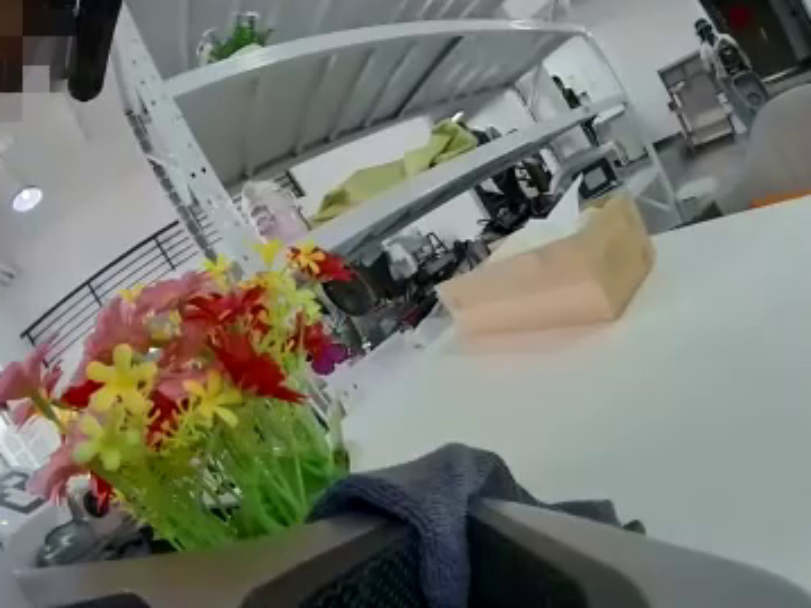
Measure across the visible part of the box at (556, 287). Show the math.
True size ≈ 8.1 cm
Edges: (535, 246), (575, 325)
Size in pixels = √((575 − 535)² + (325 − 246)²) = 89 px
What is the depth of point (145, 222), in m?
4.57
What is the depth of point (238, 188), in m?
1.01
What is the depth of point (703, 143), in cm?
371.8
